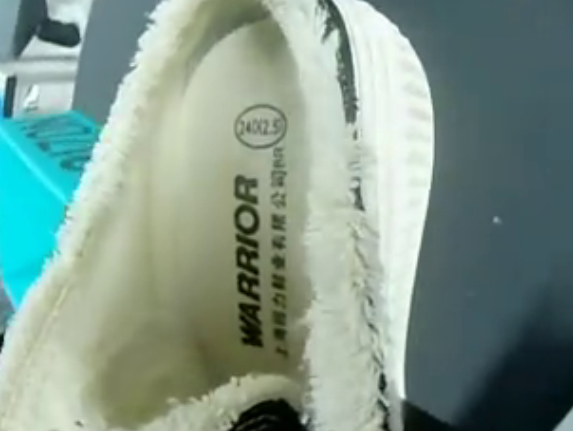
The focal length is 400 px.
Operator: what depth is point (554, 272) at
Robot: 9.4 inches
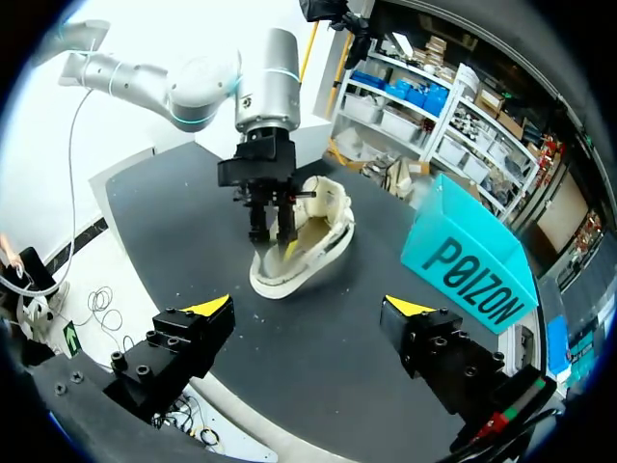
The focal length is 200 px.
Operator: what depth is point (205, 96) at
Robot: 7.9 inches
